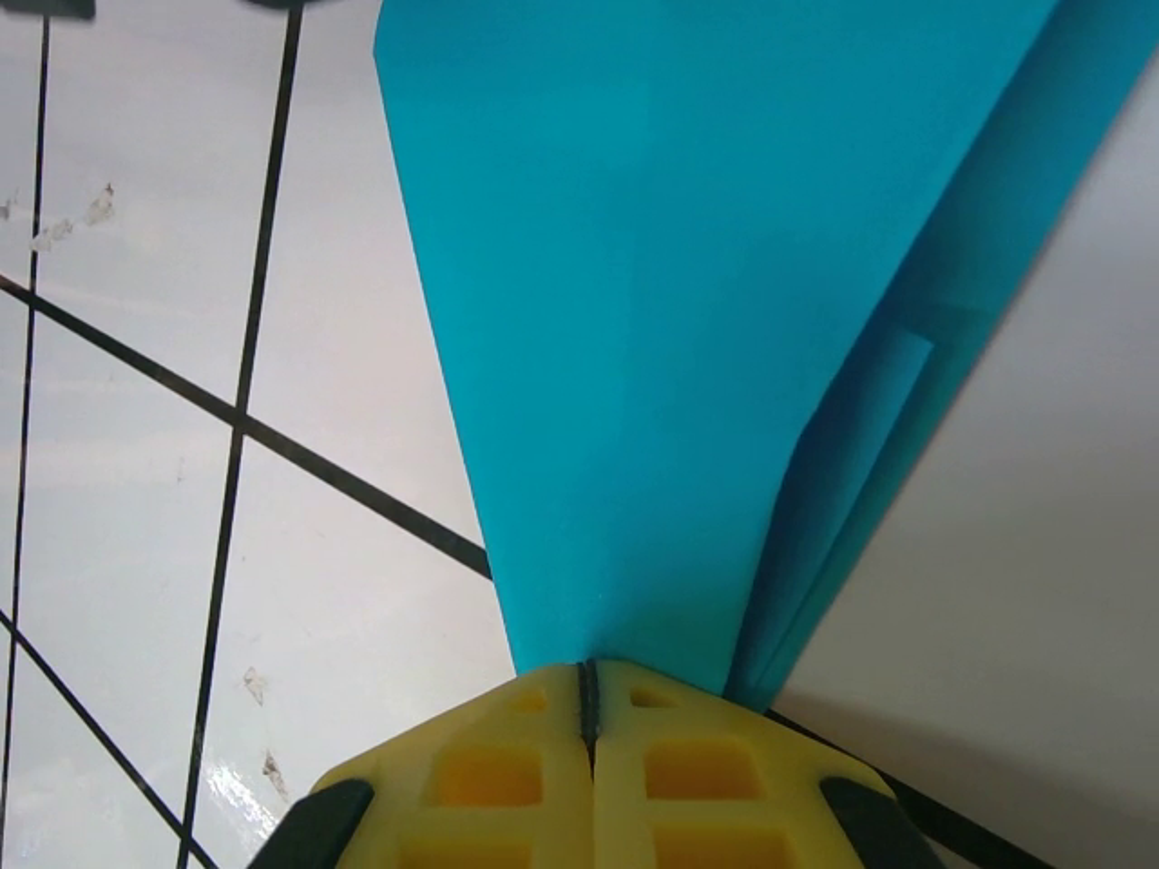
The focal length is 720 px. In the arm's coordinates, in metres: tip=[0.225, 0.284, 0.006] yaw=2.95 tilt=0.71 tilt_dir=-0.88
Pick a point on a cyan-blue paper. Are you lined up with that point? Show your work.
Cyan-blue paper: at (960, 276)
Spot straight below the gripper: (602, 701)
Offset right in the picture ≈ 0.042 m
Offset up in the picture ≈ 0.049 m
Picture right, in the arm's axes = (cos(yaw), sin(yaw)) = (cos(2.95), sin(2.95)) = (-0.982, 0.190)
Picture up, in the arm's axes = (-sin(yaw), cos(yaw)) = (-0.190, -0.982)
Move = offset right * picture right + offset up * picture up = 0.042 * (-0.982, 0.190) + 0.049 * (-0.190, -0.982) = (-0.051, -0.040) m
Goal = tip + move = (0.225, 0.284) + (-0.051, -0.040) = (0.174, 0.244) m
Length of the move = sqrt((-0.051)^2 + (-0.040)^2) = 0.065 m
Lined up (within 0.02 m)? 0.065 >= 0.02, so no
